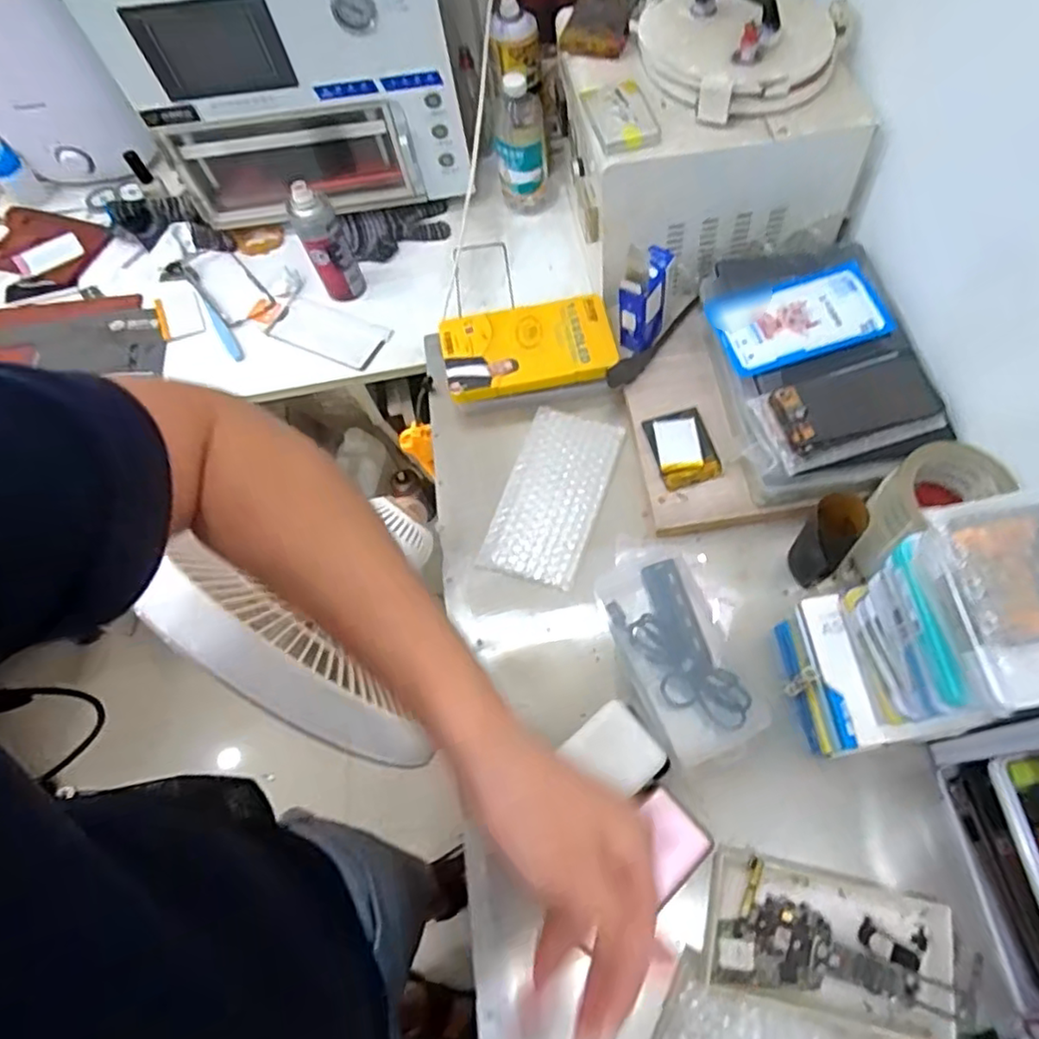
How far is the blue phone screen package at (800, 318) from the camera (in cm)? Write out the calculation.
Endpoints: (720, 342), (878, 294)
Actual size ≈ 17.5 cm
Size in pixels = √((878 - 720)² + (342 - 294)²) = 165 px
Focal length ≈ 640 px
Depth = focal length · actual size / size in pixels = 640 · 17.5 / 165 = 67.9 cm
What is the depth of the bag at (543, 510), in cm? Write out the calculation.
Endpoints: (583, 418), (520, 579)
Actual size ≈ 18.3 cm
Size in pixels = √((583 - 520)² + (579 - 418)²) = 173 px
Depth = focal length · actual size / size in pixels = 640 · 18.3 / 173 = 67.7 cm
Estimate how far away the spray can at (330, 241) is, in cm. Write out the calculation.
Endpoints: (293, 181), (356, 298)
Actual size ≈ 16.7 cm
Size in pixels = √((356 - 293)² + (298 - 181)²) = 133 px
Depth = focal length · actual size / size in pixels = 640 · 16.7 / 133 = 80.4 cm
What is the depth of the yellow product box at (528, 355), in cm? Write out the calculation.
Endpoints: (443, 363), (615, 334)
Actual size ≈ 19.7 cm
Size in pixels = √((615 - 443)² + (363 - 334)²) = 174 px
Depth = focal length · actual size / size in pixels = 640 · 19.7 / 174 = 72.5 cm
